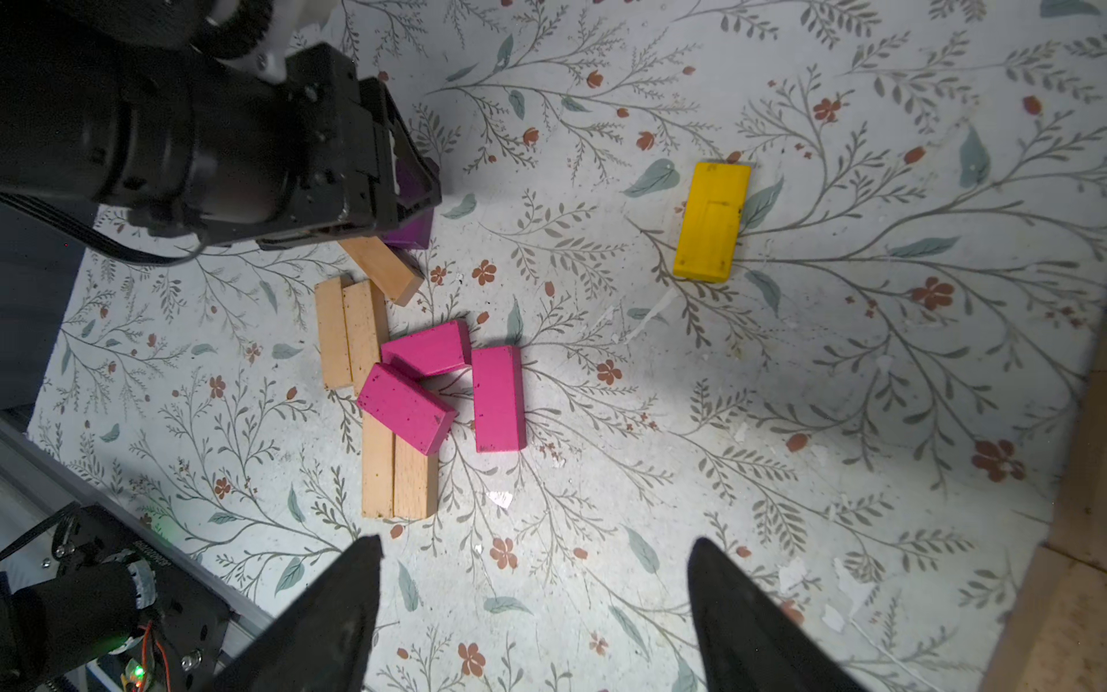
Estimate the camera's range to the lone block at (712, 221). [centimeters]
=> 21.4 cm
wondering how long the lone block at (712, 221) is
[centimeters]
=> 6.3 cm
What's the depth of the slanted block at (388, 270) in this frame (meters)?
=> 0.274 m
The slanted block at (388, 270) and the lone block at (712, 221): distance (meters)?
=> 0.210 m
